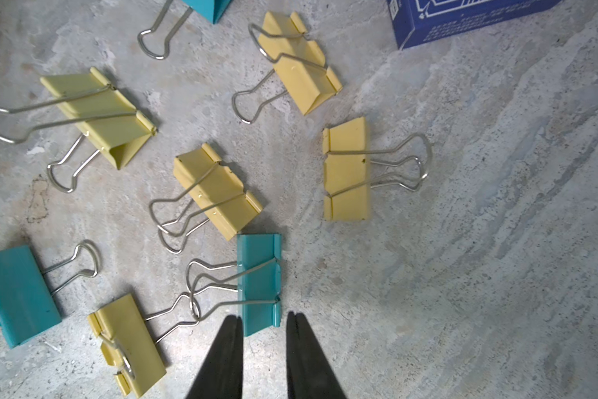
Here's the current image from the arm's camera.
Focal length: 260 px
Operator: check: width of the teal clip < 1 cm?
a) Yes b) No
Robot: b
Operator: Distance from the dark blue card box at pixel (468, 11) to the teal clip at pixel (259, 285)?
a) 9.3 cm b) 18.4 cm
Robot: b
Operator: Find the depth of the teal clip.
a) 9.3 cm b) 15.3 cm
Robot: b
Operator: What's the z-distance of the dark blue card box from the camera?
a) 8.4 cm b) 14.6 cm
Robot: b
